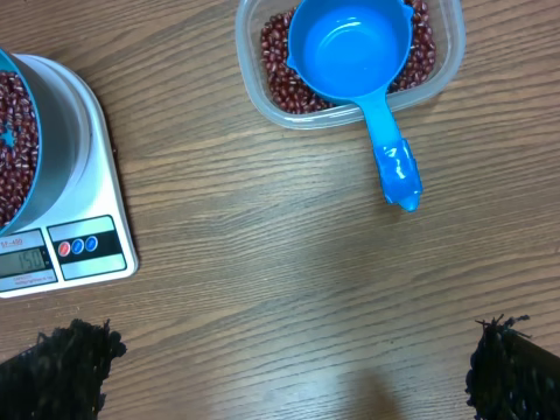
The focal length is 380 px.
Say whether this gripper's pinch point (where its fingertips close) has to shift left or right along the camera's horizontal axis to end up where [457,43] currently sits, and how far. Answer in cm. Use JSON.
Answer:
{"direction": "right", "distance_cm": 12.2}

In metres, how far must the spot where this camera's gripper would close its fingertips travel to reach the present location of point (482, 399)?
0.048

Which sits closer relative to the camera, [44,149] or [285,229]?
[44,149]

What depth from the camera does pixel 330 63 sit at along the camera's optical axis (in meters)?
0.309

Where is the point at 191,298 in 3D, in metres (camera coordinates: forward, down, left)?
(0.372, 0.086, 0.085)

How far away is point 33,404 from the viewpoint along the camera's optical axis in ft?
0.230

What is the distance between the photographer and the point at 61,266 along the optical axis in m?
0.370

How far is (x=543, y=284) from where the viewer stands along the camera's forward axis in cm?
32.5

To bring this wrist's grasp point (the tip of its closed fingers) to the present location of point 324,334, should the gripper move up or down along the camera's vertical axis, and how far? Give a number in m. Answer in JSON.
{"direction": "down", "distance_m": 0.083}

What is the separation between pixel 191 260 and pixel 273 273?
3.16 inches

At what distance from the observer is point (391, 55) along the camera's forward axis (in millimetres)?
292

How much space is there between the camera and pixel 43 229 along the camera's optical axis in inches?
14.37

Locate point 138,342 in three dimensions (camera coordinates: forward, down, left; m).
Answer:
(0.383, 0.132, 0.141)

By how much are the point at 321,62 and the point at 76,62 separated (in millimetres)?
240

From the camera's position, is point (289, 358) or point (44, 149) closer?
point (44, 149)

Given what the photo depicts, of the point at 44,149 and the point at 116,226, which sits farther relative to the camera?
the point at 116,226

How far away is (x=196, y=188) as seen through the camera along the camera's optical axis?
364mm

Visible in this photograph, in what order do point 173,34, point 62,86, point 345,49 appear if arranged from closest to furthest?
1. point 345,49
2. point 62,86
3. point 173,34

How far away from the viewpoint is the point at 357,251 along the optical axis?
34.6 centimetres

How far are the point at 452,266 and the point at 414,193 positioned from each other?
120 mm

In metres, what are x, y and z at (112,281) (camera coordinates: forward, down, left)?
(0.382, 0.071, 0.166)

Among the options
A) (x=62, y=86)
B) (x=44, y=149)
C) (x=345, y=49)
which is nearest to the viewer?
(x=44, y=149)

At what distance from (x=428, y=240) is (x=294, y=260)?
12.4 cm

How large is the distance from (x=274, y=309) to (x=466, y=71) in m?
0.276

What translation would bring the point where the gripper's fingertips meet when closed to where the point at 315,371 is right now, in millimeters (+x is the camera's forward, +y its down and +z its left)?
(264, 120, -30)

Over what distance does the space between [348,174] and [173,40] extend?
0.206 meters

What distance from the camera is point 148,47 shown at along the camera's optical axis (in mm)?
361
